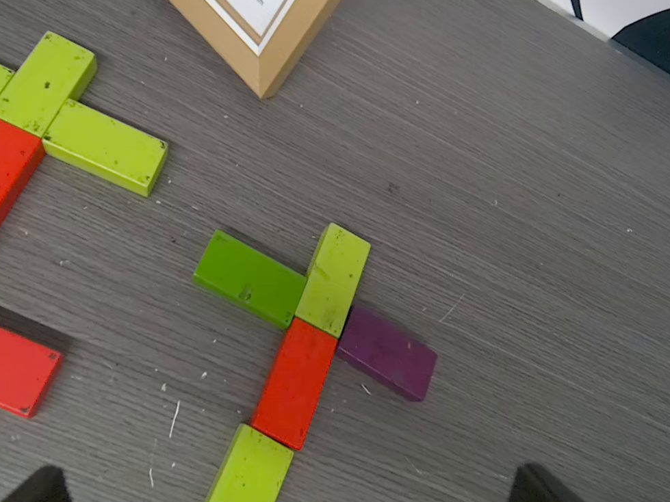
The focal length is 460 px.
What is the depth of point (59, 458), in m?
0.219
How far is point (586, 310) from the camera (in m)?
0.330
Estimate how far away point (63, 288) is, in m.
0.243
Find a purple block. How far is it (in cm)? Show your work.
Location: (379, 348)
Opposite edges: (345, 327), (430, 381)
Apparent size = √((430 − 345)² + (381 − 327)²) = 101 px
Actual size ≈ 5.8 cm
Distance = focal length × actual size ÷ apparent size = 460 × 5.8 ÷ 101 = 26.4 cm
